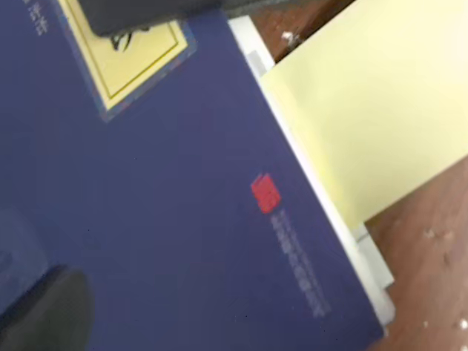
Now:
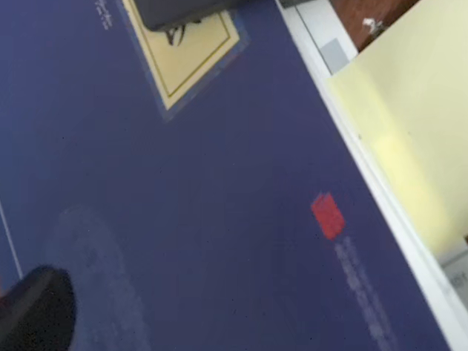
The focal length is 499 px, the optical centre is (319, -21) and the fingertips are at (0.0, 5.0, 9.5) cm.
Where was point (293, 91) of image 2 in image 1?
[237, 91]
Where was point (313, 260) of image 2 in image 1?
[249, 232]
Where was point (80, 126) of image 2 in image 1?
out of view
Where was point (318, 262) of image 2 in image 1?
[254, 233]
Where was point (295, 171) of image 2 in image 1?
[234, 159]
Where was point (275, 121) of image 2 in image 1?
[214, 114]
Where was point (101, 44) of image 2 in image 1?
[33, 48]
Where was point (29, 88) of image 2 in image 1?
out of view
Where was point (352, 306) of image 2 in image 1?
[284, 266]
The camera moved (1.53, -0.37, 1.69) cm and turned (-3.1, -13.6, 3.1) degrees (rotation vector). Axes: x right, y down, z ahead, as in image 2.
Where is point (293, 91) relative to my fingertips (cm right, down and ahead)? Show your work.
Same point in image 1: (237, 91)
Lens distortion: small
Corrected for the turn = (237, 91) rotated by (3.1, 13.6, -3.1) degrees = (362, 63)
Shift in x = 362 - 293 = 69 px
Pixels from centre = 362 - 319 = 43 px
Depth = (focal length × move right - pixels from centre × move ahead) / shift = (499 × 1.53 - 43 × 1.69) / 69 = (763.47 - 72.67) / 69 = 690.8 / 69 = 10.0 cm
Right of the camera = (x - centre x) × depth / focal length = (293 - 319) × 10.0 / 499 = -0.5 cm
Down from the camera = (y - centre y) × depth / focal length = (91 - (-21)) × 10.0 / 499 = 2.2 cm
From the fingertips = (right, down, depth) - fingertips = (-0.5, 2.2, 10.0) - (0.0, 5.0, 9.5) = (-0.5, -2.8, 0.5) cm
Between the fingers? no
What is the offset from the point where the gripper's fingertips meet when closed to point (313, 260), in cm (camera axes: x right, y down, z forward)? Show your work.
Same point in image 1: (249, 232)
Lens distortion: small
Corrected for the turn = (249, 232) rotated by (3.1, 13.6, -3.1) degrees = (381, 199)
Shift in x = 381 - 313 = 68 px
Pixels from centre = 381 - 319 = 62 px
Depth = (focal length × move right - pixels from centre × move ahead) / shift = (499 × 1.53 - 62 × 1.69) / 68 = (763.47 - 104.78) / 68 = 658.69 / 68 = 9.7 cm
Right of the camera ≈ -0.1 cm
Down from the camera ≈ 5.1 cm
From the fingertips = (right, down, depth) - fingertips = (-0.1, 5.1, 9.7) - (0.0, 5.0, 9.5) = (-0.1, 0.1, 0.2) cm
Between the fingers? yes
